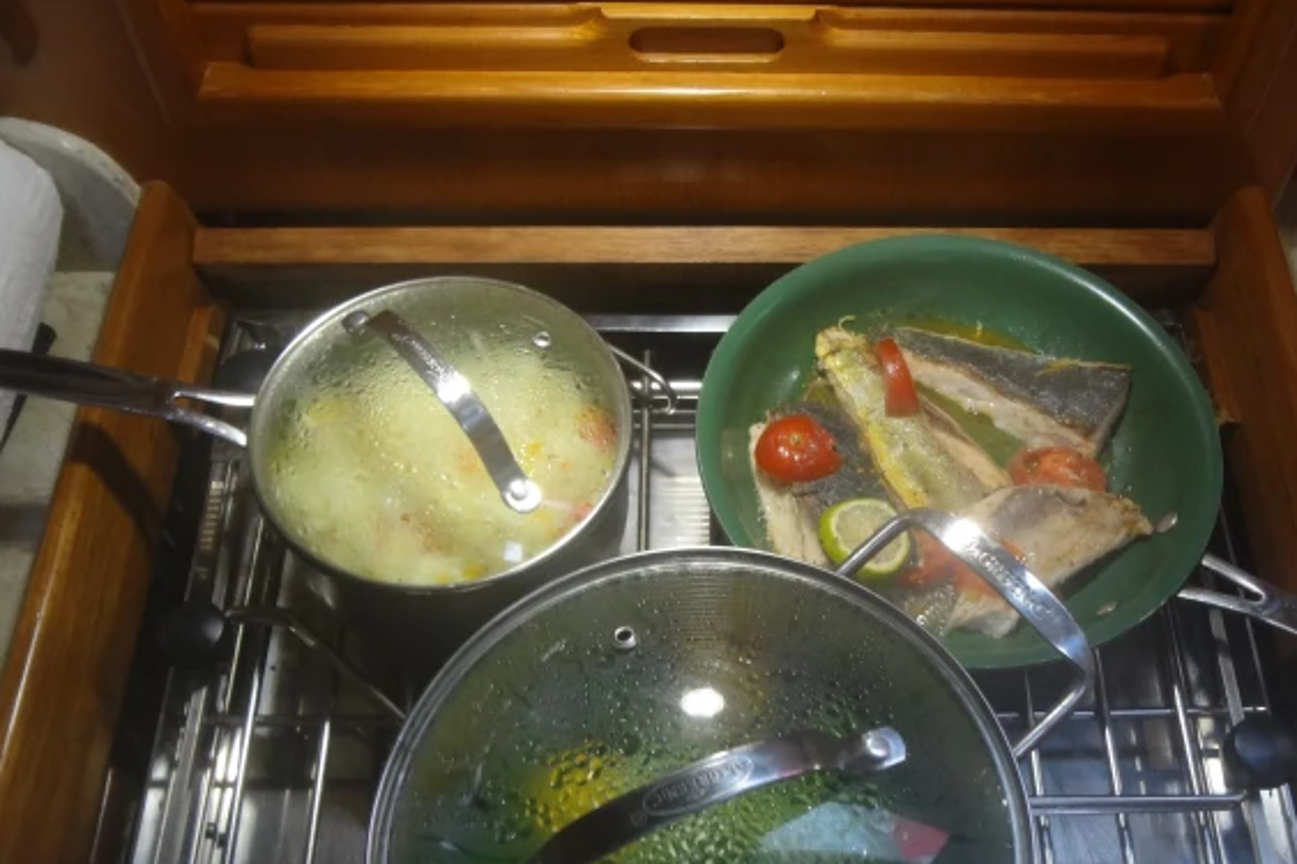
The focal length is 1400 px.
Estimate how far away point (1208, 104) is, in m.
0.670
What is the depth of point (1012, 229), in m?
0.737
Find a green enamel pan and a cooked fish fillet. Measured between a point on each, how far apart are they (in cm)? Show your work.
Green enamel pan: at (1014, 314), depth ≈ 73.7 cm
Cooked fish fillet: at (1021, 388), depth ≈ 72.4 cm
Difference in the image plane ≈ 4.1 cm
Depth difference = 73.7 − 72.4 = 1.3 cm
Total distance = √(difference in the image plane² + depth difference²) = √(4.1² + 1.3²) = 4.3 cm
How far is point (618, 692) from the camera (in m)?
0.534
